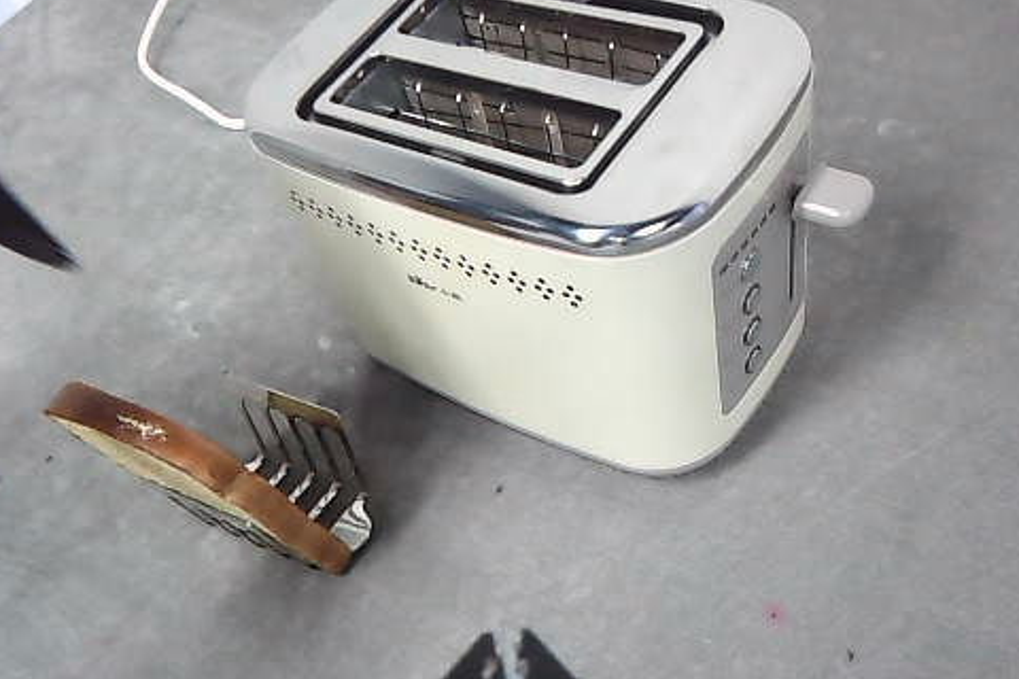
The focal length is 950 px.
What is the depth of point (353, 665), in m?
0.486
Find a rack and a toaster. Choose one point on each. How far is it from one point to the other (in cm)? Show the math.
Rack: at (311, 463), depth ≈ 54.8 cm
Toaster: at (533, 242), depth ≈ 37.4 cm
Offset in the image plane ≈ 14.9 cm
Depth offset = 54.8 − 37.4 = 17.4 cm
Distance = √(offset in the image plane² + depth offset²) = √(14.9² + 17.4²) = 22.9 cm
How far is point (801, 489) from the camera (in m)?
0.484
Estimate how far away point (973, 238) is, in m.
0.544
